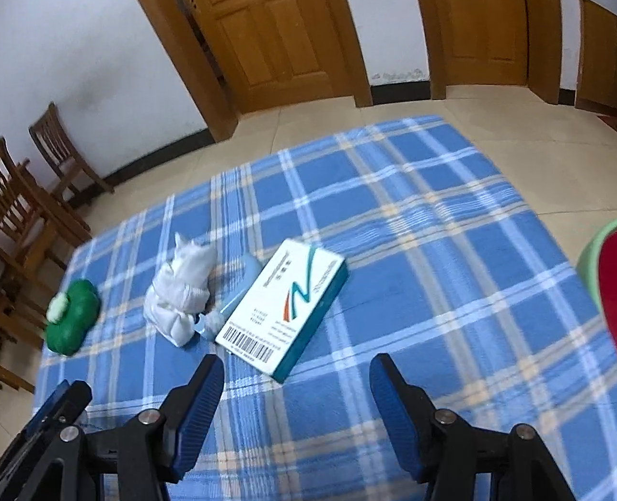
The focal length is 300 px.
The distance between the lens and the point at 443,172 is 24.5 centimeters.
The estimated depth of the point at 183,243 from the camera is 21.5 centimeters.
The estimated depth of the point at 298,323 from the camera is 16.8 centimeters.
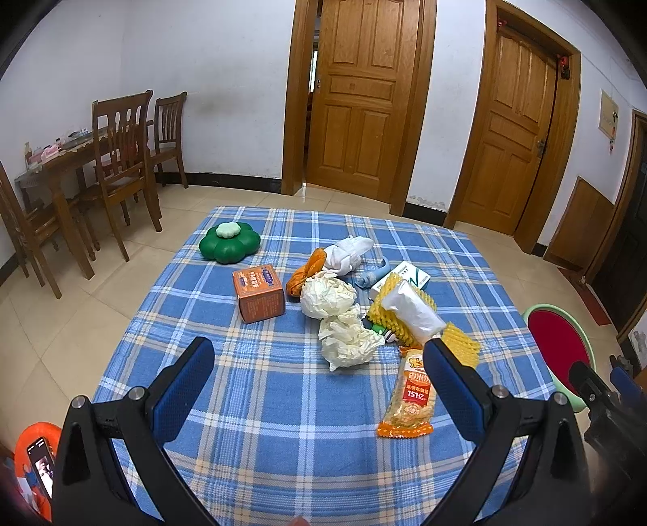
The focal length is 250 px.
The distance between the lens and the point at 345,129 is 180.6 centimeters.
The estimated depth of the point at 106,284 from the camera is 100.8 centimeters.
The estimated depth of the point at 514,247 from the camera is 172.7 centimeters.
